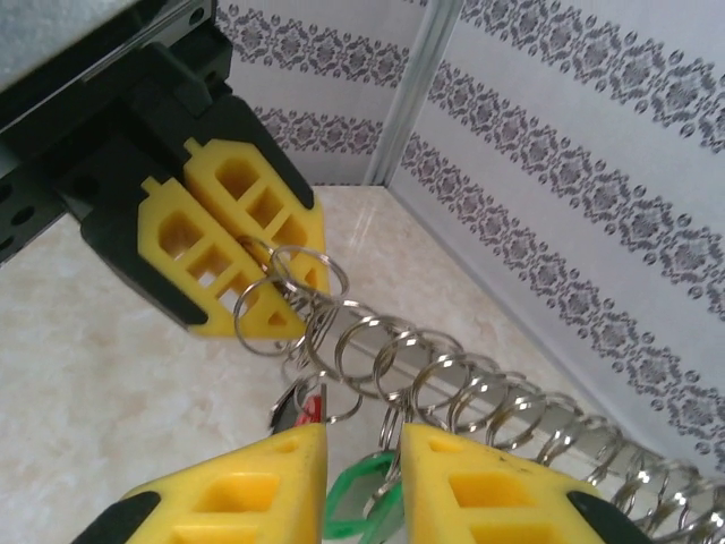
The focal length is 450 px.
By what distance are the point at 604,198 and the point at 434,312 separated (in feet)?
0.864

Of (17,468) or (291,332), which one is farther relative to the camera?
(17,468)

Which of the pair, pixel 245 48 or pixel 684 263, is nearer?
pixel 684 263

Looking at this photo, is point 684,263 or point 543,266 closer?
point 684,263

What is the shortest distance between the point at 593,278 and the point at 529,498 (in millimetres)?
599

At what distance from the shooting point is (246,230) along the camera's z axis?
125 mm

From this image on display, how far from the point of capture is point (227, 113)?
12.1 centimetres

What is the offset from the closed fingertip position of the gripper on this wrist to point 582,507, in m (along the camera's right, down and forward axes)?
(0.029, -0.004, -0.034)

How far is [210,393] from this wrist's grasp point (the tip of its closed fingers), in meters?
0.350

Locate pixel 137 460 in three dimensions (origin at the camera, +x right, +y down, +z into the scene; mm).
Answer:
(-175, 143, 342)

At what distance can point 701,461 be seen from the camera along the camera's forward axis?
506 millimetres

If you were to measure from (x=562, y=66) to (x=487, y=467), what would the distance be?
2.173ft

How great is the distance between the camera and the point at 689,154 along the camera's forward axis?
0.492m

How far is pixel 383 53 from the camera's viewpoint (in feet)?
2.427

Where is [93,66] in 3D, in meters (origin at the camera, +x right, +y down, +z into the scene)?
(-0.065, -0.051, 0.106)

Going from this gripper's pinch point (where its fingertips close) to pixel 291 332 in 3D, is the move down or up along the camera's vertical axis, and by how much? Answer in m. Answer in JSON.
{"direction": "up", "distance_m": 0.018}

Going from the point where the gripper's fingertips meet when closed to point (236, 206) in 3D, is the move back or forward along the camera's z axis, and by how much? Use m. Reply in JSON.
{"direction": "forward", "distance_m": 0.030}

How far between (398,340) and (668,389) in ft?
1.851

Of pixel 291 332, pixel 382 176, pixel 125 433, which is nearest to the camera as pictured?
pixel 291 332

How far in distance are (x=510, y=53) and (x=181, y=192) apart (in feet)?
2.234

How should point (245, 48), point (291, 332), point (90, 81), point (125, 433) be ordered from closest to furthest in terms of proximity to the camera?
point (90, 81) → point (291, 332) → point (125, 433) → point (245, 48)

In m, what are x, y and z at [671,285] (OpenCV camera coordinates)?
(0.361, 0.010, 0.517)

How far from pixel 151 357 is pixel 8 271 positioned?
0.175m

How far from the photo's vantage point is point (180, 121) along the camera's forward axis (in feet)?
0.374

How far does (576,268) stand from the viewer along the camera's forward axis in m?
0.609

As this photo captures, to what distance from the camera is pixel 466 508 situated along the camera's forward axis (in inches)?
2.37

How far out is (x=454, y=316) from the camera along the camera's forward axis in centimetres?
61.5
